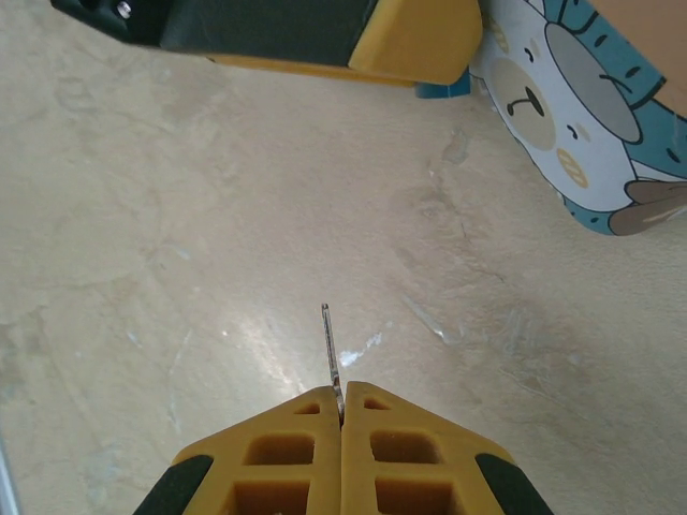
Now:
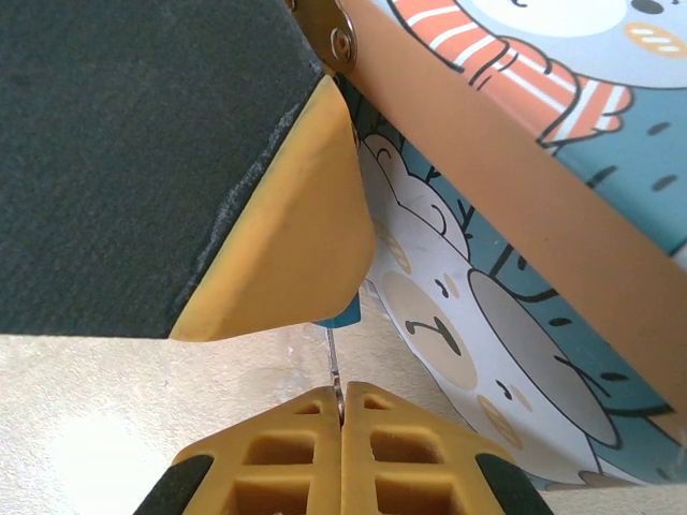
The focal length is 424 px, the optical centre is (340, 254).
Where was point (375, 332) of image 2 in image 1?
[509, 151]
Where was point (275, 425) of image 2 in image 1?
on the gripper
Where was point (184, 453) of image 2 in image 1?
on the gripper
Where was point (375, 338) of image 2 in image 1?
[509, 156]
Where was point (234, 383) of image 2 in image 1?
[384, 202]
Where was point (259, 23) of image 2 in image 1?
out of view
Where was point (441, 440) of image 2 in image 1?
on the gripper
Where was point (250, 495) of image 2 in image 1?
on the gripper
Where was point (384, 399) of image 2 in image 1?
on the gripper
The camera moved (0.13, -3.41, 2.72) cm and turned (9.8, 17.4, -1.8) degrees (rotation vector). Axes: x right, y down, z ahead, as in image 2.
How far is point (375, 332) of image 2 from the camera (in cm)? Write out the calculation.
In image 1: (509, 151)
Lens distortion: small
Corrected for the turn = (509, 151) rotated by (-9.8, -17.4, 1.8) degrees = (371, 233)
Shift in y = 233 - 332 = -99 px
Pixels from centre = 233 - 254 = -21 px
Depth = (focal length · move down - pixels from centre · move ahead) / shift = (424 · (-3.41) - (-21) · 2.72) / (-99) = (-1445.84 - (-57.12)) / (-99) = -1388.72 / (-99) = 14.0 cm
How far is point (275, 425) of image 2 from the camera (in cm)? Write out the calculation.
In image 1: it moves with the camera, so can't triangulate
Depth by eye ≈ 7.4 cm
